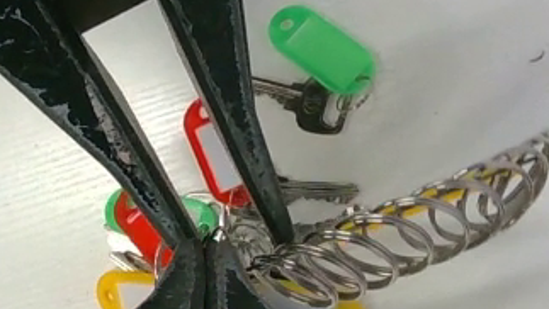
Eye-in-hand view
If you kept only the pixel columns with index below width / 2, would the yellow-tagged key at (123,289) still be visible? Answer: yes
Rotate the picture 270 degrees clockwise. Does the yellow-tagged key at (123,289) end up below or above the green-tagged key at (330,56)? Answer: below
